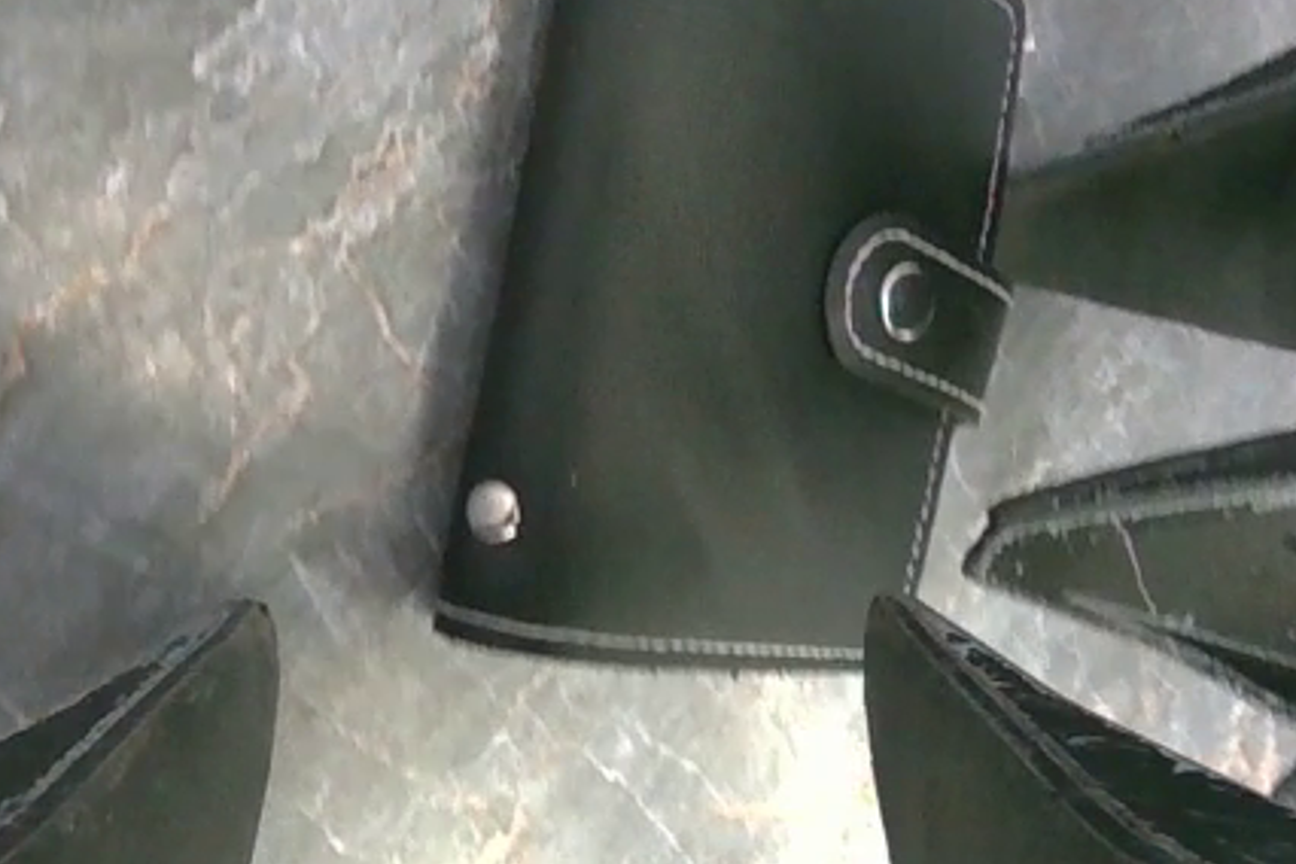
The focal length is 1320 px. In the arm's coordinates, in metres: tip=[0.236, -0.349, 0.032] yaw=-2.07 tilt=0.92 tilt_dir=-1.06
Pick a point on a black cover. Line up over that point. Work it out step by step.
Black cover: at (780, 50)
Going straight down, the gripper lands at: (523, 614)
Offset right in the picture ~ 0.038 m
Offset up in the picture ~ 0.068 m
Picture right, in the arm's axes = (cos(yaw), sin(yaw)) = (cos(-2.07), sin(-2.07)) = (-0.479, -0.878)
Picture up, in the arm's axes = (-sin(yaw), cos(yaw)) = (0.878, -0.479)
Move = offset right * picture right + offset up * picture up = 0.038 * (-0.479, -0.878) + 0.068 * (0.878, -0.479) = (0.042, -0.066) m
Target = tip + move = (0.236, -0.349) + (0.042, -0.066) = (0.278, -0.415) m
Length of the move = sqrt(0.042**2 + (-0.066)**2) = 0.078 m
Lined up already (within 0.02 m)? 0.078 >= 0.02, so no
